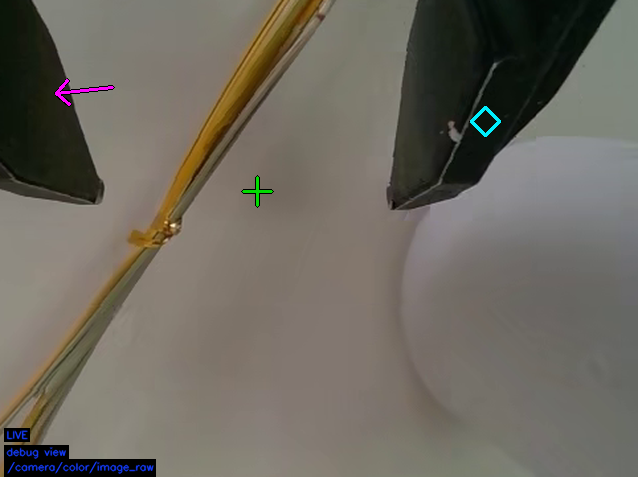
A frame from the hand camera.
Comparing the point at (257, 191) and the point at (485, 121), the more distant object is the point at (257, 191).
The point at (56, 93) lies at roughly eighty-four millimetres from the camera.
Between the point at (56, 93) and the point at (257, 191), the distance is sixty-two millimetres.
